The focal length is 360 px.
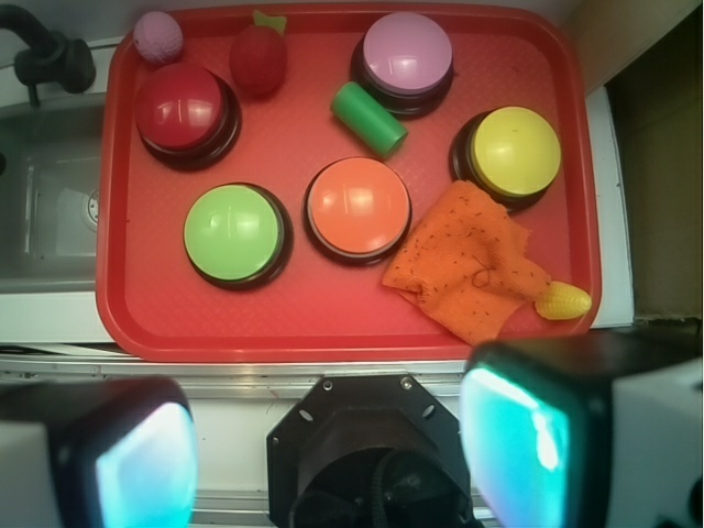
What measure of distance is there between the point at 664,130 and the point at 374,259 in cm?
25.7

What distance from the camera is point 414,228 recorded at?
11.58 inches

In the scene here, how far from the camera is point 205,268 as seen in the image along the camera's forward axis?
10.68 inches

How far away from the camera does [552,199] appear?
0.300 m

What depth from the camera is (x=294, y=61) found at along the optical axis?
12.26 inches

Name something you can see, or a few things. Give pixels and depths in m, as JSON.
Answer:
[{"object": "orange cloth", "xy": [468, 264], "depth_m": 0.283}, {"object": "green button", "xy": [233, 233], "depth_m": 0.269}, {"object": "pink ball", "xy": [157, 36], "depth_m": 0.285}, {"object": "yellow button", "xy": [513, 151], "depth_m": 0.271}, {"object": "strawberry toy", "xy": [256, 57], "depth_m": 0.282}, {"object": "yellow corn toy", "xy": [564, 298], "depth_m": 0.278}]

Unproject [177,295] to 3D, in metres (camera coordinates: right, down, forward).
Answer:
(-0.131, 0.022, 0.301)

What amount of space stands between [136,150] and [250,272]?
15.7 centimetres

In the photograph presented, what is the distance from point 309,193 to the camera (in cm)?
27.6

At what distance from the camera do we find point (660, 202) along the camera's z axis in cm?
27.5

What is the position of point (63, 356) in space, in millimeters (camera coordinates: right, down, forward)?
(-237, 77, 301)

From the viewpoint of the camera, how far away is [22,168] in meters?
0.314

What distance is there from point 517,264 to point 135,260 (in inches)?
12.26

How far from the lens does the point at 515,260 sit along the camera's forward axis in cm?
27.5
